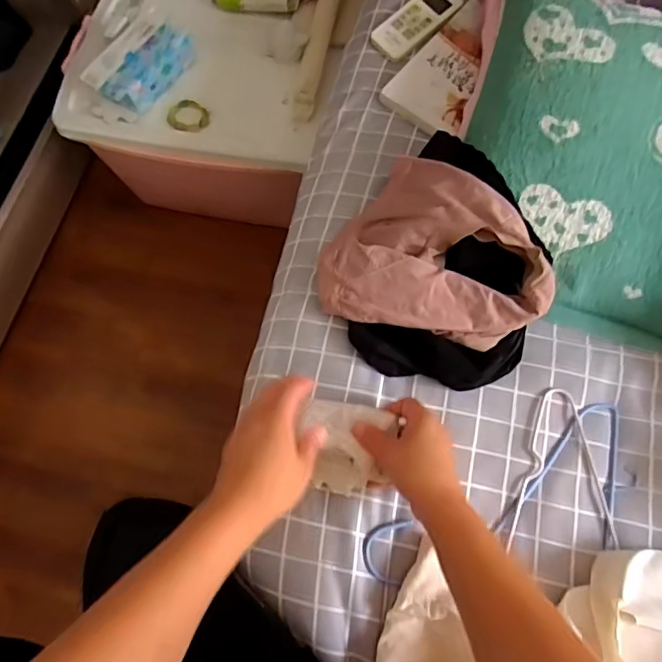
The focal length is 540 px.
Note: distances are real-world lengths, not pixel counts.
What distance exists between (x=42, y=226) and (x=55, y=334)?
0.808 feet

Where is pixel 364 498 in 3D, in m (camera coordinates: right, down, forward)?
(0.033, 0.167, 0.536)

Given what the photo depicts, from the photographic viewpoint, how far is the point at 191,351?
1.123 metres

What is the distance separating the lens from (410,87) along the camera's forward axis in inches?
27.58

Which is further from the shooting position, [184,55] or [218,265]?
[218,265]

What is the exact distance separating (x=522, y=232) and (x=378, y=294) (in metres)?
0.160

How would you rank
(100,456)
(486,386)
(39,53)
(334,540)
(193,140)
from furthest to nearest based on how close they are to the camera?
1. (39,53)
2. (100,456)
3. (193,140)
4. (486,386)
5. (334,540)

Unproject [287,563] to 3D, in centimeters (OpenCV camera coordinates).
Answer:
(-4.1, 21.9, 50.7)

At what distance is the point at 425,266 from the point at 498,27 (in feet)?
1.159

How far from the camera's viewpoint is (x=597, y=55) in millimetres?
586

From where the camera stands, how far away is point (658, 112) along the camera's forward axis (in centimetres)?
57.2

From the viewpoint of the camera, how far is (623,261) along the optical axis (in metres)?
0.561

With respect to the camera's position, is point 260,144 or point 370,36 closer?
point 370,36

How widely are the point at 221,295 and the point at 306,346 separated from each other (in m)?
0.580

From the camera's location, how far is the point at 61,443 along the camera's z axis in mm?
1080

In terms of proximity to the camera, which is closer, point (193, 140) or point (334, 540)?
point (334, 540)

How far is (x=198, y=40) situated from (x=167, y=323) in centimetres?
55.1

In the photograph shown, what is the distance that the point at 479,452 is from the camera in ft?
1.810

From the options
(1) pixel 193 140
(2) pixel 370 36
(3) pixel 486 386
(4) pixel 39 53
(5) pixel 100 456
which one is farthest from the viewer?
(4) pixel 39 53

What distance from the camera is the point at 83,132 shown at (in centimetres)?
96.3

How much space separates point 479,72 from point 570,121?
17.2cm

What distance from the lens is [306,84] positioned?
3.058ft

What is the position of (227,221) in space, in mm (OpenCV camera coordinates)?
(-223, -236, 1150)
